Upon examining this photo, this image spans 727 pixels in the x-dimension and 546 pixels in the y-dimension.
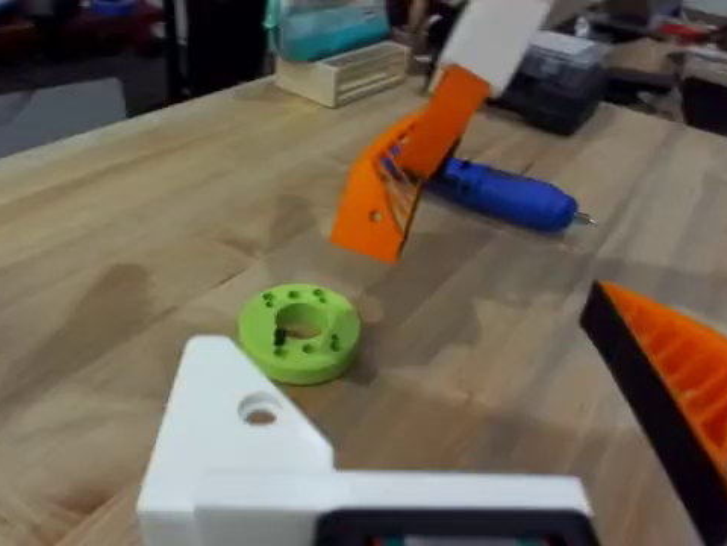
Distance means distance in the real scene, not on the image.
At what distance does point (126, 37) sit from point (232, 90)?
88.9 cm

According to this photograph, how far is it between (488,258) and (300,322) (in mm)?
203

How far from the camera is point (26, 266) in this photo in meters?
0.43

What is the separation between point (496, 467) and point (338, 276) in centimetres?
20.2

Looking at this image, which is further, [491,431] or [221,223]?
[221,223]

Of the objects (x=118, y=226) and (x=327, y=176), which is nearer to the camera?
(x=118, y=226)

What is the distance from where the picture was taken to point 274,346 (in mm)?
368

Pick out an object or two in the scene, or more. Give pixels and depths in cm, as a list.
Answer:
- blue screwdriver [508, 193]: 55.5 cm

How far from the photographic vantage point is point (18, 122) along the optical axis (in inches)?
54.10

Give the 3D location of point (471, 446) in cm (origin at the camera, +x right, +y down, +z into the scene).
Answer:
(6.7, 10.8, 34.8)

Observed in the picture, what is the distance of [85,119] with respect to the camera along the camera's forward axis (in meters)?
1.48

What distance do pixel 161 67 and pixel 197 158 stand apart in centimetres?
287.8

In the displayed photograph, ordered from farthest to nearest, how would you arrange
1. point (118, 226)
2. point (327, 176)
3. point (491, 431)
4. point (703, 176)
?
point (703, 176) → point (327, 176) → point (118, 226) → point (491, 431)

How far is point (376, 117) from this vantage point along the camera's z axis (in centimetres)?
77.0

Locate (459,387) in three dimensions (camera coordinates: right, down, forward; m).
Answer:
(0.066, 0.079, 0.387)

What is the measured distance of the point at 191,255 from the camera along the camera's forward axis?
471 millimetres

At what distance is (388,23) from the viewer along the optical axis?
88.6 centimetres

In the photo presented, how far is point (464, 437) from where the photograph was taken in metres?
0.35
